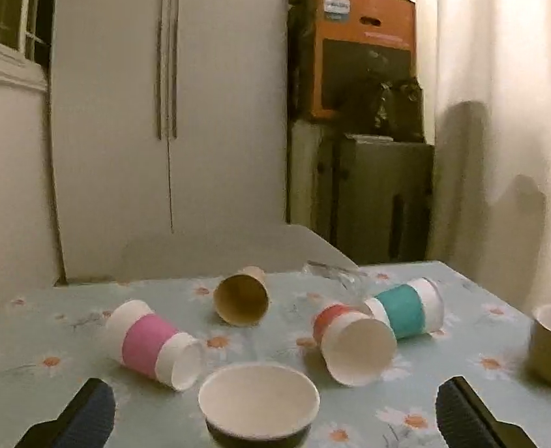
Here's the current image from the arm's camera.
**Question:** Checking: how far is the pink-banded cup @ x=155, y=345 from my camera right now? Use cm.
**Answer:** 35.9 centimeters

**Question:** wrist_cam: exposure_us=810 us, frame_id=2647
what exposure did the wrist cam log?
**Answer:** 810 us

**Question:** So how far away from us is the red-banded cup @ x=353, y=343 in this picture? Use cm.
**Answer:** 37.4 centimeters

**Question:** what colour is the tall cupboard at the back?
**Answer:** It's white, or a slightly greyish off-white.

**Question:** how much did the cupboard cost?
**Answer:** Can't tell from a photo.

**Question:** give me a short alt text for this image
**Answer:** Several cups lie scattered on a pale floral surface in front of a tall white cupboard.

